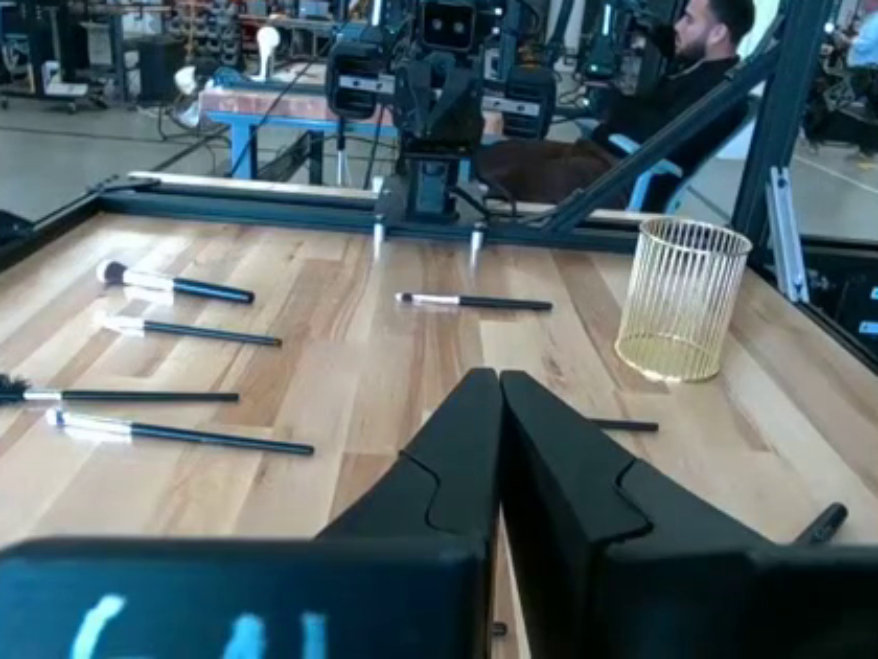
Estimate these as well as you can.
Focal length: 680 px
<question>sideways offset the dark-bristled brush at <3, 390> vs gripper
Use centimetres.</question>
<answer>left 28.1 centimetres</answer>
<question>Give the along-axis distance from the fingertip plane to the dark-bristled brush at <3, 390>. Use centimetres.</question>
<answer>26.6 centimetres</answer>
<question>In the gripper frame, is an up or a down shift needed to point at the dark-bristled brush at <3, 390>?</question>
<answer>down</answer>
